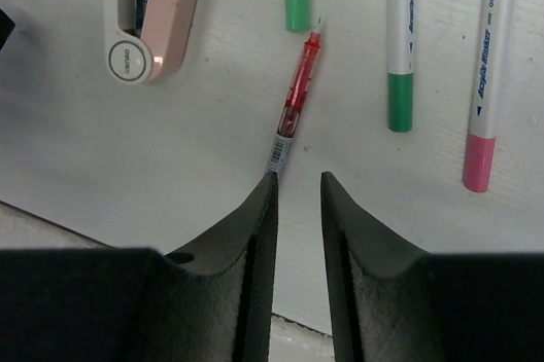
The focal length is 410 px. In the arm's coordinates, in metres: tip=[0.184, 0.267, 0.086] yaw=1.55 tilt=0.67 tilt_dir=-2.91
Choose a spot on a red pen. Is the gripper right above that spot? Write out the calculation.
Red pen: at (301, 80)
Going straight down, the gripper lands at: (329, 126)
Offset right in the image ≈ -0.014 m
Offset up in the image ≈ 0.027 m
Image right, in the arm's axes = (cos(yaw), sin(yaw)) = (cos(1.55), sin(1.55)) = (0.021, 1.000)
Image up, in the arm's axes = (-sin(yaw), cos(yaw)) = (-1.000, 0.021)
Move = offset right × image right + offset up × image up = -0.014 × (0.021, 1.000) + 0.027 × (-1.000, 0.021) = (-0.027, -0.013) m
Target = tip + move = (0.184, 0.267) + (-0.027, -0.013) = (0.157, 0.254) m
Length of the move = √((-0.027)² + (-0.013)²) = 0.030 m
Lined up (within 0.02 m)? 0.030 ≥ 0.02, so no
